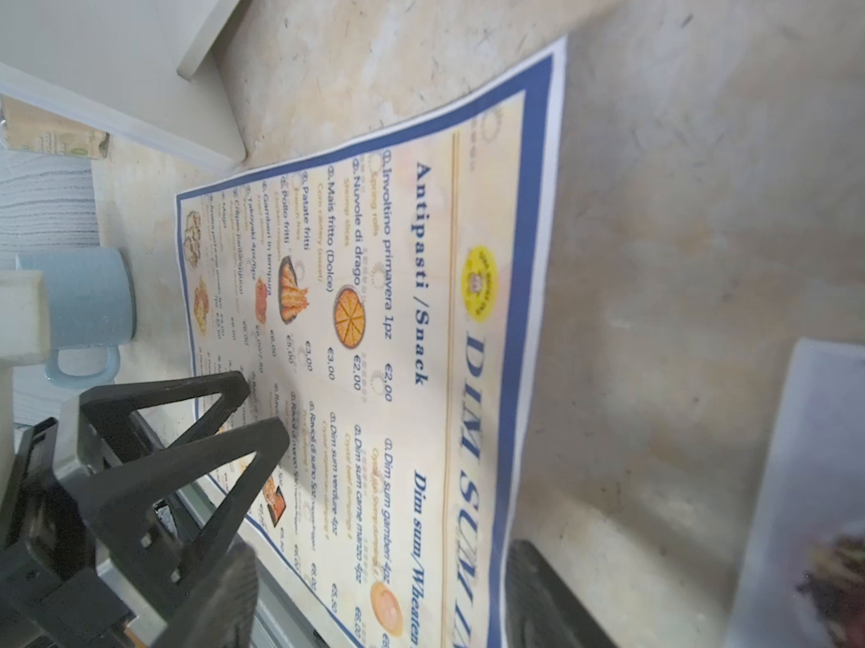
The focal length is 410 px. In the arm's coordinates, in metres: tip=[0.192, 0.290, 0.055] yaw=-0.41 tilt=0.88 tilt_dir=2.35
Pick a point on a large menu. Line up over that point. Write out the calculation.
Large menu: at (363, 258)
Where the gripper would land: (490, 482)
Error right in the picture: about -0.054 m
Error up in the picture: about 0.058 m
Picture right, in the arm's axes = (cos(yaw), sin(yaw)) = (cos(-0.41), sin(-0.41)) = (0.917, -0.399)
Picture up, in the arm's axes = (-sin(yaw), cos(yaw)) = (0.399, 0.917)
Move = error right * picture right + error up * picture up = -0.054 * (0.917, -0.399) + 0.058 * (0.399, 0.917) = (-0.026, 0.075) m
New position = tip + move = (0.192, 0.290) + (-0.026, 0.075) = (0.166, 0.365) m
Length of the move = sqrt((-0.026)^2 + 0.075^2) = 0.079 m
Lined up before the move (within 0.02 m)? 0.079 >= 0.02, so no
